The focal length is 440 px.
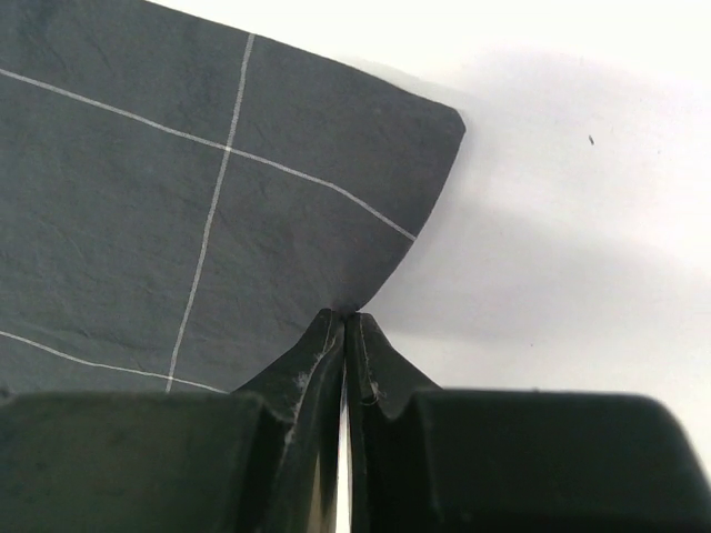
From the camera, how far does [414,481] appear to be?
0.037 meters

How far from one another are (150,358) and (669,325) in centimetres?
21.4

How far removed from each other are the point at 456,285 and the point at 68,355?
161 mm

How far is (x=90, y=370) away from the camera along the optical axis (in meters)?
0.181

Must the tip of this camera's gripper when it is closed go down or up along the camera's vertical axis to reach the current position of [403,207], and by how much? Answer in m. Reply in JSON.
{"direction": "up", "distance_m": 0.039}

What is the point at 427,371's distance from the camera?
181 millimetres

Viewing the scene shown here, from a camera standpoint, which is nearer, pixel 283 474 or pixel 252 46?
pixel 283 474

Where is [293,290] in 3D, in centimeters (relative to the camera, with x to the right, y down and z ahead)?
(-2.2, 1.0, 16.5)

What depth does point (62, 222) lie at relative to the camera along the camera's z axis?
0.161m

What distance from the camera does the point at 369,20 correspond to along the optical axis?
0.137m

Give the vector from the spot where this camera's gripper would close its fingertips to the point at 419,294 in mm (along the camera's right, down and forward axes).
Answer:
(28, -6, 20)

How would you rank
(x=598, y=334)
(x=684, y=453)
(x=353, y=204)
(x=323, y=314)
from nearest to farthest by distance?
(x=684, y=453) → (x=323, y=314) → (x=353, y=204) → (x=598, y=334)

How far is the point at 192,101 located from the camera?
0.148 metres

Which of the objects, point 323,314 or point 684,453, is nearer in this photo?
point 684,453

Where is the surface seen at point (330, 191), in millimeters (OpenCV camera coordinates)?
(-8, -26, 155)

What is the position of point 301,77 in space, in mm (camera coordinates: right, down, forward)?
(-17, -61, 143)

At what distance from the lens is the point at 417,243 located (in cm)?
16.3

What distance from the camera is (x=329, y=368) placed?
0.291 ft

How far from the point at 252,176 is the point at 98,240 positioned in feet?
0.213

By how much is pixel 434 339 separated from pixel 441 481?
150mm

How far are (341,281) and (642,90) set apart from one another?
123 millimetres

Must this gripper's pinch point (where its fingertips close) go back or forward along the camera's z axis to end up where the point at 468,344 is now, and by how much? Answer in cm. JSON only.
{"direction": "forward", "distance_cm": 2.8}

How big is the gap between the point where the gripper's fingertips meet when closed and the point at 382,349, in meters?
0.049

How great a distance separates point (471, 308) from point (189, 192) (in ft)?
0.379

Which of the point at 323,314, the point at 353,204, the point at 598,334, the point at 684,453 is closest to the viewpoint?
the point at 684,453

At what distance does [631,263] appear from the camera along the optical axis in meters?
0.167
